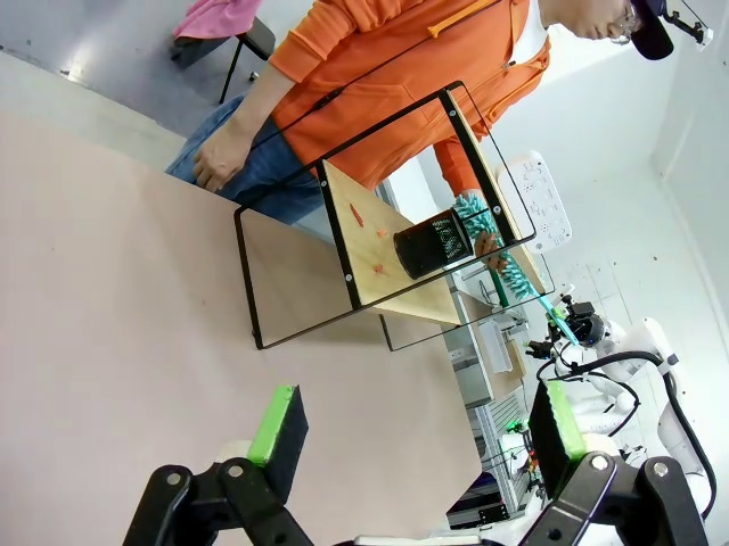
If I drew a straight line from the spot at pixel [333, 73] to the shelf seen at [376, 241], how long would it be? Measured in 3D, the distance from the spot at pixel [333, 73] to the shelf seen at [376, 241] is 11.6 inches.
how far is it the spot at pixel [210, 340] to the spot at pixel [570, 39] The spot at pixel [210, 340] and the spot at pixel [570, 39] are 92.6 inches apart.
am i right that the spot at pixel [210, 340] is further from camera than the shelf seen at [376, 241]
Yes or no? No
